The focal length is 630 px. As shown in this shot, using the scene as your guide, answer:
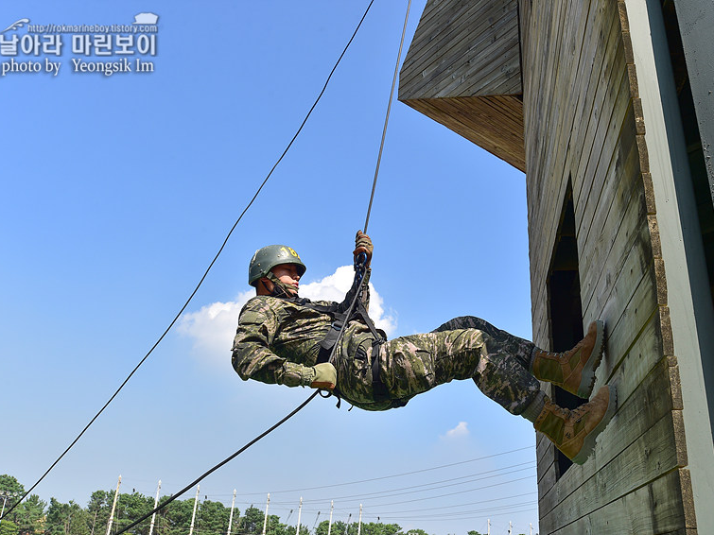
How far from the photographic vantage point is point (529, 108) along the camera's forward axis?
6.13m

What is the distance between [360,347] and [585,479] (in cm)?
142

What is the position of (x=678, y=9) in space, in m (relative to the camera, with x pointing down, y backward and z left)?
(-0.83, -2.00, -1.03)

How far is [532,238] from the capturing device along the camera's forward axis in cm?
628

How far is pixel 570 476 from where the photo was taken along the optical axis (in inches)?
148

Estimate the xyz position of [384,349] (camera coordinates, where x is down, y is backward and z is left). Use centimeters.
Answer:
(48, -367, -16)

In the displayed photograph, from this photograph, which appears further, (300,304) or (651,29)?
(300,304)

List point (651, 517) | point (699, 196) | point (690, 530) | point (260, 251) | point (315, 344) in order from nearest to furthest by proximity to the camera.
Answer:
point (690, 530) → point (651, 517) → point (699, 196) → point (315, 344) → point (260, 251)

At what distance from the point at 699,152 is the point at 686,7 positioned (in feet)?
2.49

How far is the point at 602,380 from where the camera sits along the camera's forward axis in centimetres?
287

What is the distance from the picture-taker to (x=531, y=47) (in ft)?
19.0

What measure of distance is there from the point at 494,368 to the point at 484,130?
5.67 metres

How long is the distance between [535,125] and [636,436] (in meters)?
3.96

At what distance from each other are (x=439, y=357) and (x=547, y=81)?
2.41m

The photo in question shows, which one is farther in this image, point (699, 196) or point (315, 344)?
point (315, 344)

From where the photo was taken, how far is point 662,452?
188 centimetres

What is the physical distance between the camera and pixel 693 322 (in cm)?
190

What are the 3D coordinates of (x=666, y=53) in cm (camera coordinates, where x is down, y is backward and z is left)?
(-79, -229, -113)

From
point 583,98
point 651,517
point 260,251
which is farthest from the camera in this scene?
point 260,251

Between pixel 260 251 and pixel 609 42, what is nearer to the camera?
pixel 609 42

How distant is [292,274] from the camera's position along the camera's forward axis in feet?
15.7

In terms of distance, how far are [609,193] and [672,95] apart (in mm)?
529

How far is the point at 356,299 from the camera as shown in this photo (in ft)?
13.3
